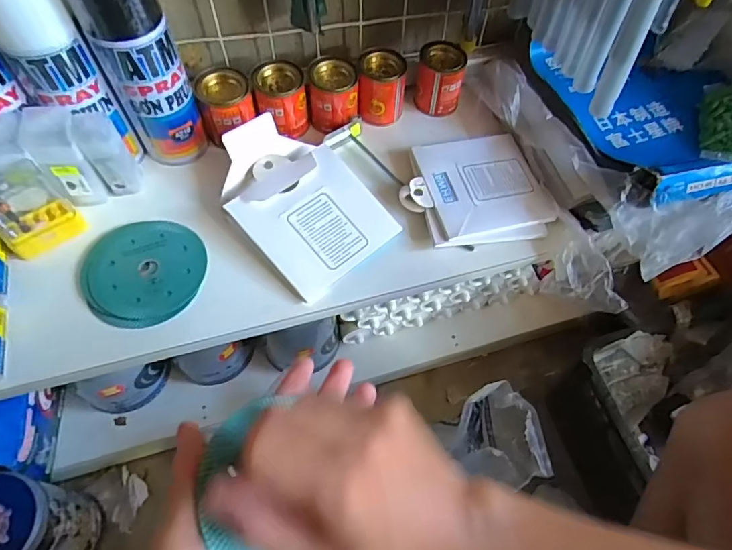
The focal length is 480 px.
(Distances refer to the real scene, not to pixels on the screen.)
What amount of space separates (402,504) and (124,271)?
0.369 metres

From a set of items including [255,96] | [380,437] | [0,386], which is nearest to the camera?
[380,437]

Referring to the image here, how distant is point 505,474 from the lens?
1.887ft

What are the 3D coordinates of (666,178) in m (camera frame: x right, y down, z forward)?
(0.295, -0.095, 0.445)

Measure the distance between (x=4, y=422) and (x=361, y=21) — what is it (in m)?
0.608

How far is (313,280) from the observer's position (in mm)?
479

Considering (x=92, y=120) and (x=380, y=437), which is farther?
(x=92, y=120)

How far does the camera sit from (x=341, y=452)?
8.54 inches

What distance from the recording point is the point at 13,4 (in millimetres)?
389

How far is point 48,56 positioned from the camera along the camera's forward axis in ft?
1.375

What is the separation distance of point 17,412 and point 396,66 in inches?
23.25

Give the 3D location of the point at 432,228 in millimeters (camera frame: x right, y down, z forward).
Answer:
(71, -49, 499)

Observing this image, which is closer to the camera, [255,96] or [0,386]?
[0,386]

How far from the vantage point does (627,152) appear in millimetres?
499

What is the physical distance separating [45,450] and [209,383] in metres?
0.203

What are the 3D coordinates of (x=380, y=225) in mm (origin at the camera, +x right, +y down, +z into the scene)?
(17, -53, 508)

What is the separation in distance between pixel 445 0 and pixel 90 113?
397mm

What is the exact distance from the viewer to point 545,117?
1.765 feet

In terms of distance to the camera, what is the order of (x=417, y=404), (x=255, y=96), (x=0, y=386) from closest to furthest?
(x=0, y=386), (x=255, y=96), (x=417, y=404)

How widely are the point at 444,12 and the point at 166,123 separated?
0.342m

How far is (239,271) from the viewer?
487 mm

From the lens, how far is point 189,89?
497mm

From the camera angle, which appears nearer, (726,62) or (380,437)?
(380,437)
